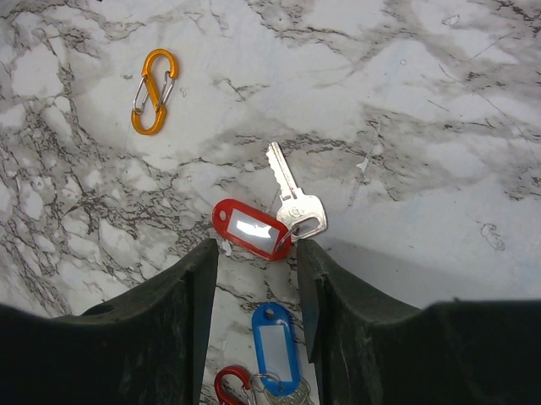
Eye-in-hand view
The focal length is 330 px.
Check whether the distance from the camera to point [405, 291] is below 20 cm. yes
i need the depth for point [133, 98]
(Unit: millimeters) It's 210 mm away.
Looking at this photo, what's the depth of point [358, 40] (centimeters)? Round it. Estimated at 16 cm.
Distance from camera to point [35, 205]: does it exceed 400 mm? no
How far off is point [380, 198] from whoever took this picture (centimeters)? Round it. The depth is 15 cm.
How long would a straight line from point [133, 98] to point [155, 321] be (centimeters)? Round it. Looks like 19 cm.
